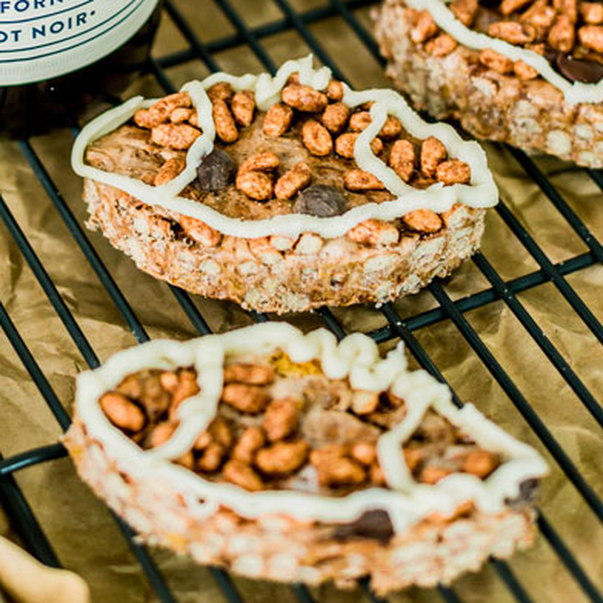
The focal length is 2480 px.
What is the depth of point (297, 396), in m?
0.543
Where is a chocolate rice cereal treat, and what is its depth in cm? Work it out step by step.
Location: (302, 462)
Edge pixels: (76, 416), (533, 503)
Apparent size = sqrt((533 - 76)**2 + (503 - 416)**2) = 465 px
Physical size ~ 9.9 cm
Depth = focal length * physical size / apparent size = 2480 * 9.9 / 465 = 52.8 cm
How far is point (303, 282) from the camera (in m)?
0.574
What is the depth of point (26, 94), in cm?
60.1
